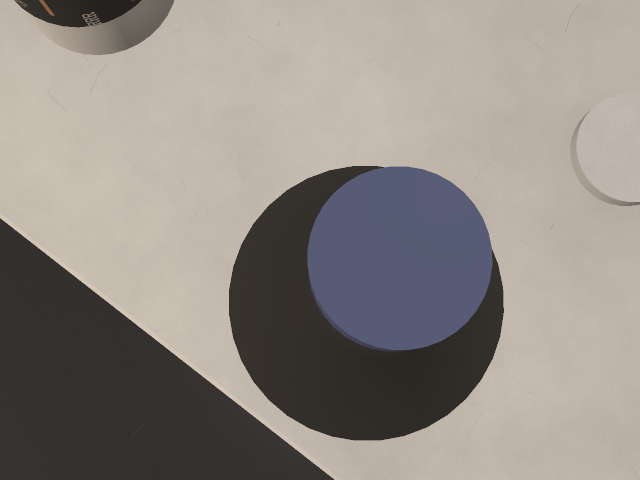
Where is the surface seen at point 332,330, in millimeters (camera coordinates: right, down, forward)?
(2, 18, 197)

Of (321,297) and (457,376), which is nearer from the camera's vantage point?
(321,297)

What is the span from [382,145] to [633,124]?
4.54 inches

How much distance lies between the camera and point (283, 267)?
0.792ft

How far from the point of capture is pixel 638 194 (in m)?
0.457

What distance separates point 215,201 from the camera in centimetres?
46.8

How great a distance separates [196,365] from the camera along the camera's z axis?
0.459m

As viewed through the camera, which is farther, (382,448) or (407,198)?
(382,448)

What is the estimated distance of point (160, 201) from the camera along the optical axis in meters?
0.468

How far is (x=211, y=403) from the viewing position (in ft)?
3.688

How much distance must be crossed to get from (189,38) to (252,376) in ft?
0.815

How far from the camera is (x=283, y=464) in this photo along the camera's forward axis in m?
1.116

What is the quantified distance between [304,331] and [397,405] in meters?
0.036

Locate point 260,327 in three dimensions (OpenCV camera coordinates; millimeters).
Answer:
(-15, 22, 255)

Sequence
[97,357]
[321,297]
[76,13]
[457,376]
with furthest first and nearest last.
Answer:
[97,357]
[76,13]
[457,376]
[321,297]

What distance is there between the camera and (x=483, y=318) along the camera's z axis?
0.257 metres

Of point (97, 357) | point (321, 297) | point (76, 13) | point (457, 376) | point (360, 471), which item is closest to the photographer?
point (321, 297)

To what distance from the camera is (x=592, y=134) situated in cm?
46.0

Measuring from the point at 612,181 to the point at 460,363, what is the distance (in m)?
0.235

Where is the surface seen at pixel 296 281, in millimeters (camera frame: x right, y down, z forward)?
(-5, 10, 232)

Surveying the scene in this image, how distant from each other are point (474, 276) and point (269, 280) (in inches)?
3.71

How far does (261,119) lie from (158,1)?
0.071m
